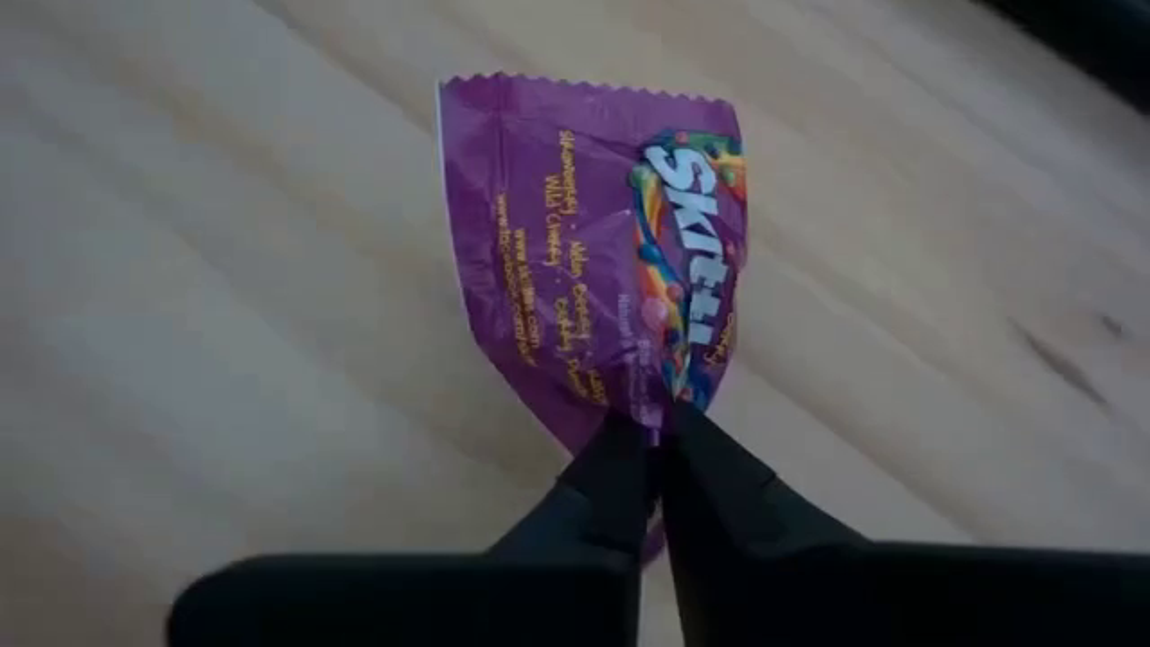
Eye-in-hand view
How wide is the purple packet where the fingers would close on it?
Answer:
0.051 meters
